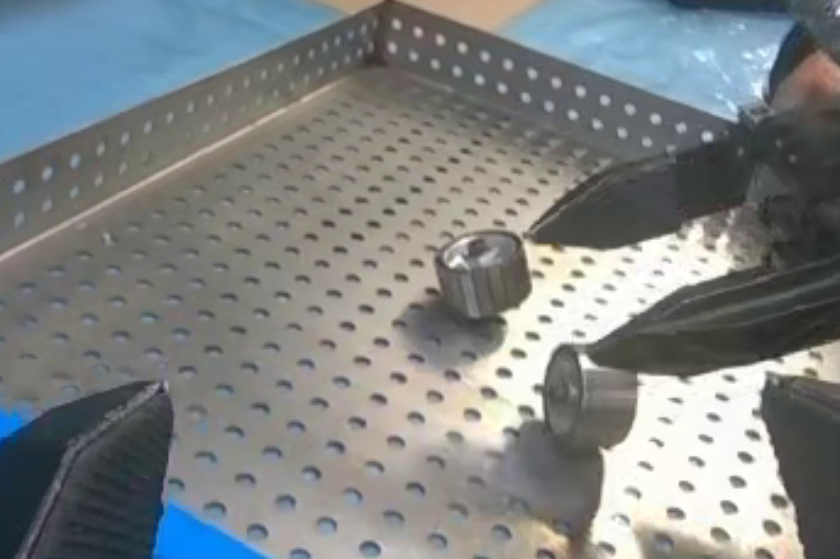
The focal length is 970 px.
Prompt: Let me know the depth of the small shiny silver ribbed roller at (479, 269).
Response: 37.6 centimeters

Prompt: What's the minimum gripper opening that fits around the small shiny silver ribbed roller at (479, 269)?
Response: 3.5 centimeters

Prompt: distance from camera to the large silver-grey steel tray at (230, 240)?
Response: 41.4 centimeters

